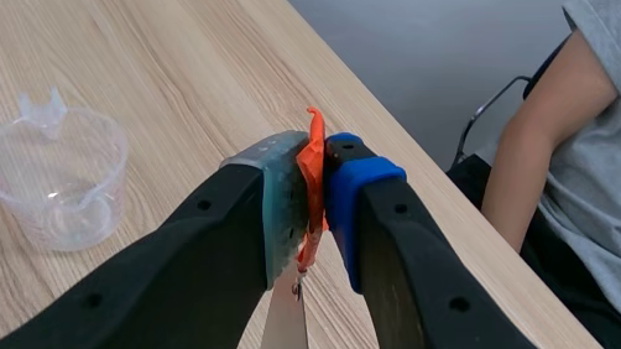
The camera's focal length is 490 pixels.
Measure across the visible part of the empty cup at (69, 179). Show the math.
Real size ≈ 10.8 cm
Opposite edges: (1, 126), (119, 218)
Apparent size = √((119 − 1)² + (218 − 126)²) = 150 px
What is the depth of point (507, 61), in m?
1.007
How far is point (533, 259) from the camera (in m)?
0.747
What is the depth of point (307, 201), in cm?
12.6
